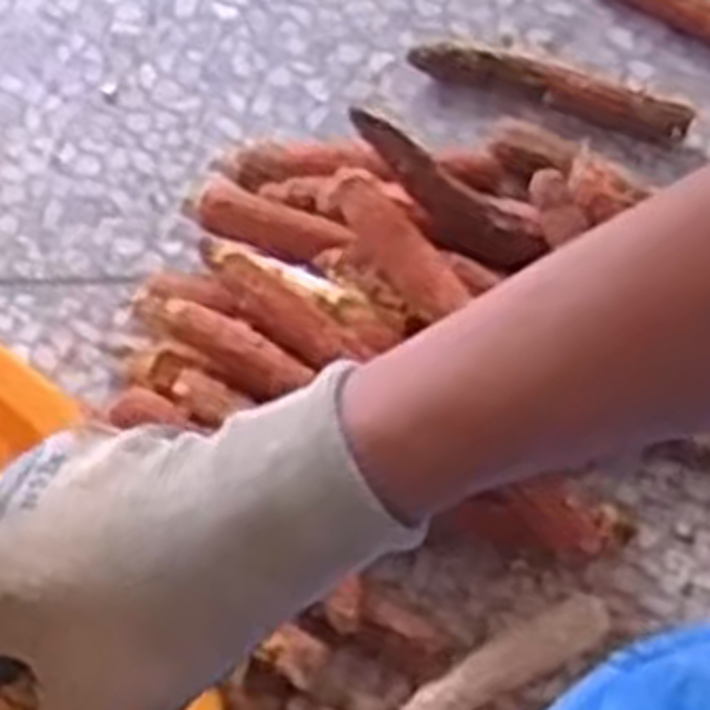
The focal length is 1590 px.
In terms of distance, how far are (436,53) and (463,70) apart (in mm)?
24

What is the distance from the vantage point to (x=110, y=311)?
1.072 metres

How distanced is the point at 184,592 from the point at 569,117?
2.663 feet

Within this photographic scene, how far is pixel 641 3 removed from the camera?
1.201 meters

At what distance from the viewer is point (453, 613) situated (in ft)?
3.175

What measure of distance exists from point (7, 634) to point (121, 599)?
0.033 metres

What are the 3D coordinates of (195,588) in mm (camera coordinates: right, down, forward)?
(-40, 59, 399)

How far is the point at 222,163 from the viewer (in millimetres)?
1128

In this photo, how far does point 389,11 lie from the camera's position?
1214mm

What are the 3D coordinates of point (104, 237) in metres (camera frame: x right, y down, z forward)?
(-0.175, -0.082, 1.103)

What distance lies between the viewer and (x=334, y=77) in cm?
118.4

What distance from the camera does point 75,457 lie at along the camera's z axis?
17.13 inches

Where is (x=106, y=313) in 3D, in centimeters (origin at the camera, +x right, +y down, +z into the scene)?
(-16.8, -2.8, 106.9)

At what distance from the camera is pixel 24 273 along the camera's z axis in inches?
42.94

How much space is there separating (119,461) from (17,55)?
823 mm

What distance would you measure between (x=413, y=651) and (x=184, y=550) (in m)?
0.568

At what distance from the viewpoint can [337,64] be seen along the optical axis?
1.188 metres
